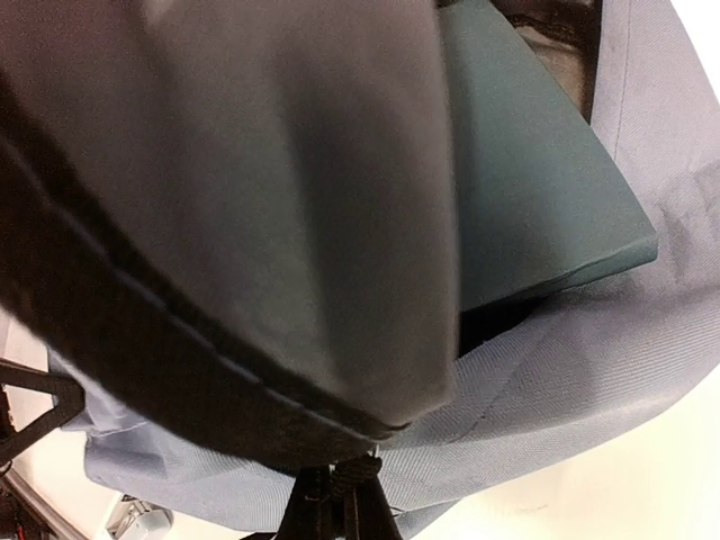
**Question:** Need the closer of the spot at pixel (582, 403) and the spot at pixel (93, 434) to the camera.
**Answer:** spot at pixel (582, 403)

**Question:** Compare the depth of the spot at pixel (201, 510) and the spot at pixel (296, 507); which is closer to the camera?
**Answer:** spot at pixel (296, 507)

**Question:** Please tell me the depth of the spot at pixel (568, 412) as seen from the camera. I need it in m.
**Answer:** 0.103

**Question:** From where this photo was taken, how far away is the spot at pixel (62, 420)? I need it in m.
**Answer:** 0.157

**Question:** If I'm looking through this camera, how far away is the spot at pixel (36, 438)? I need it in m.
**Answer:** 0.147

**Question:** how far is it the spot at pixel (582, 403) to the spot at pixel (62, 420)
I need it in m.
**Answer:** 0.238

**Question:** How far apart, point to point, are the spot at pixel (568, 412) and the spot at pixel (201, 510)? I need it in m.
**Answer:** 0.163

